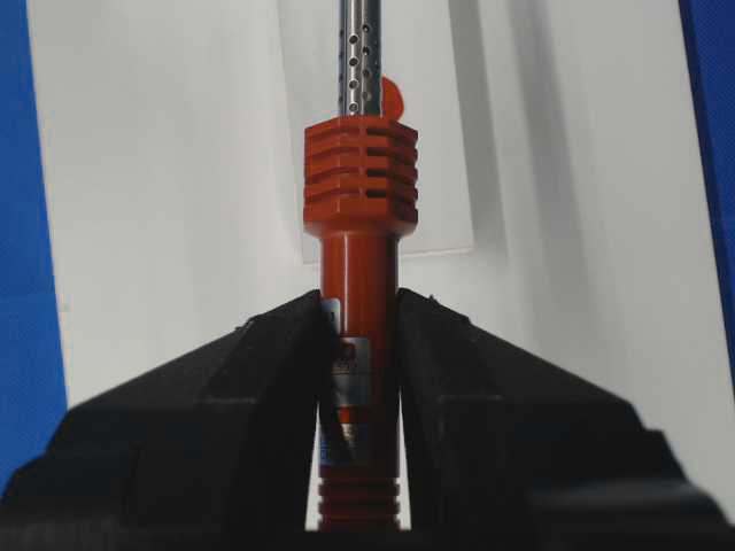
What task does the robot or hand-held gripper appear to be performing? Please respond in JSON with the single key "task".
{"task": "grasping or handling a soldering iron"}
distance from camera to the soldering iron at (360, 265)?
6.0 inches
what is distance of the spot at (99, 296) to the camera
9.8 inches
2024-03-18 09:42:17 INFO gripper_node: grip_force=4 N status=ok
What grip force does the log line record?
4 N
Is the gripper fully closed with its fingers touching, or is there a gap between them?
The gripper is partly open, with a gap between its fingers where the handle is located.
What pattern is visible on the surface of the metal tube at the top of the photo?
Rows of small round holes
